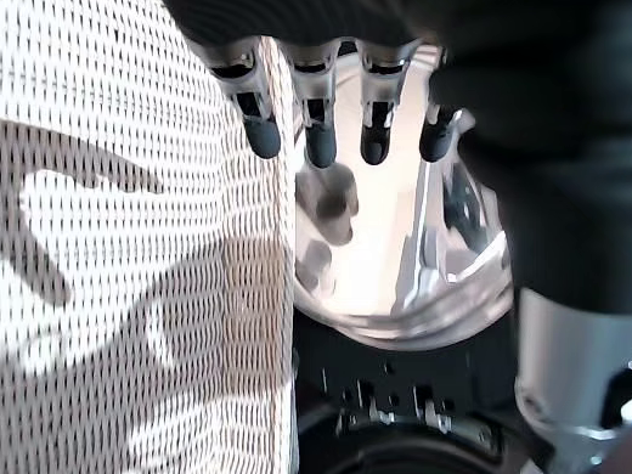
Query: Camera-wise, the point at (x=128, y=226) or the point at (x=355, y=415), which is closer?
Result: point at (x=128, y=226)
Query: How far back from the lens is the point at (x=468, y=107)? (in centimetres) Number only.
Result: 6.1
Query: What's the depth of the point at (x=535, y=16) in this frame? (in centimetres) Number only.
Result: 4.6
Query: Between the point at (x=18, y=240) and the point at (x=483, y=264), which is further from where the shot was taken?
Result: point at (x=483, y=264)
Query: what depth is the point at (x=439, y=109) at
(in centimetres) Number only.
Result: 14.7
